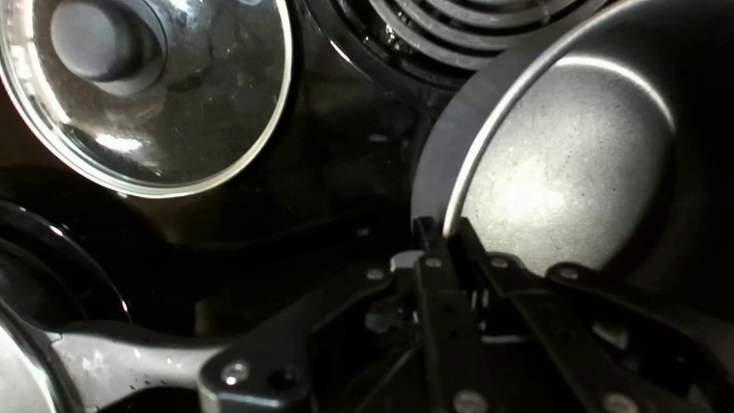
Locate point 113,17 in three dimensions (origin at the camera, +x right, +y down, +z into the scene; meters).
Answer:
(-0.143, -0.107, 0.236)

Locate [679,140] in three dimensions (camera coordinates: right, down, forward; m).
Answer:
(0.159, -0.035, 0.216)

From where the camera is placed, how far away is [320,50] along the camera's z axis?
264mm

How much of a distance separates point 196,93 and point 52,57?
0.097m

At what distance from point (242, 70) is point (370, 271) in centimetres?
20.1

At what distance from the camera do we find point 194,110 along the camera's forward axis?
11.05 inches

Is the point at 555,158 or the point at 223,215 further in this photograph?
the point at 223,215

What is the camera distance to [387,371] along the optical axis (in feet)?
0.299

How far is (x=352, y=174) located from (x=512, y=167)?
0.111 m

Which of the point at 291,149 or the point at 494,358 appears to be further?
the point at 291,149

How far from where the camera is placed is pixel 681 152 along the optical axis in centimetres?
21.8

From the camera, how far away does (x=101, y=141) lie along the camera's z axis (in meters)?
0.291

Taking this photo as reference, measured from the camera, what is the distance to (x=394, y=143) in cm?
27.8

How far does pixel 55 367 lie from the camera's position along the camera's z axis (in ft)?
0.824

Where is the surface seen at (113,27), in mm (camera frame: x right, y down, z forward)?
(-143, -100, 235)

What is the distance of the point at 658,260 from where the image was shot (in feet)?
0.768

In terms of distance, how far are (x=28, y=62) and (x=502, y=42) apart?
11.92 inches

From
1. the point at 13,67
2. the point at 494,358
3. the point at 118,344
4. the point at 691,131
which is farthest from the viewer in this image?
the point at 13,67

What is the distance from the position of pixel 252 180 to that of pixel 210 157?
0.032m

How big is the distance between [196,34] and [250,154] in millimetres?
81

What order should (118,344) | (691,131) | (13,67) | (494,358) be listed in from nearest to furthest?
1. (494,358)
2. (691,131)
3. (118,344)
4. (13,67)

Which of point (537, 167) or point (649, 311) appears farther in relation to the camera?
point (537, 167)

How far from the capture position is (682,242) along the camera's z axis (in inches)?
9.00
